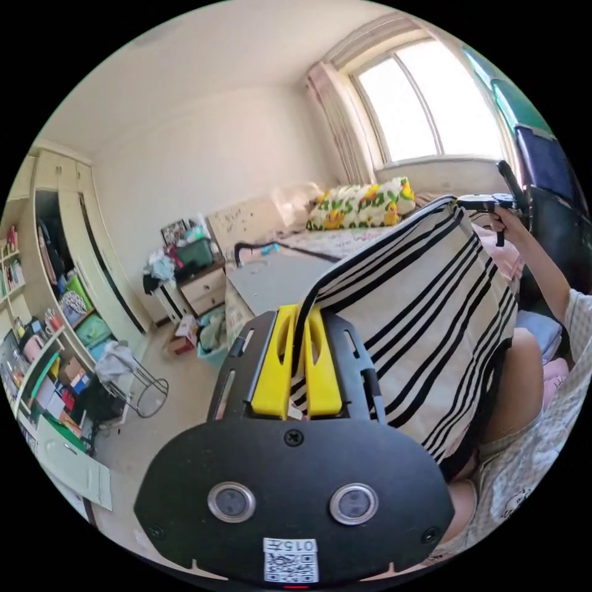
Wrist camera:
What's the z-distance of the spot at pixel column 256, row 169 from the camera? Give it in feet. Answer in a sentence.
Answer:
The spot at pixel column 256, row 169 is at a depth of 7.2 ft.
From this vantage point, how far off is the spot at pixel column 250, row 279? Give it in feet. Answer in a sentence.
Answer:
Along the camera's viewing axis, the spot at pixel column 250, row 279 is 3.8 ft out.
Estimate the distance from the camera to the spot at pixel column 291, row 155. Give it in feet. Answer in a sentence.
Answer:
The range from the camera to the spot at pixel column 291, row 155 is 7.5 ft.
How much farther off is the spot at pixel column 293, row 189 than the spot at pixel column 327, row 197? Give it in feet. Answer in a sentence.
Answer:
The spot at pixel column 293, row 189 is farther from the camera than the spot at pixel column 327, row 197 by 2.0 ft.
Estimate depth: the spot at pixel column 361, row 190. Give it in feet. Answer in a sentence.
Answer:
Measured from the camera, the spot at pixel column 361, row 190 is 5.4 ft away.
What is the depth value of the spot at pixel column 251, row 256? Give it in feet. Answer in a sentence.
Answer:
The z-distance from the camera to the spot at pixel column 251, row 256 is 6.2 ft.
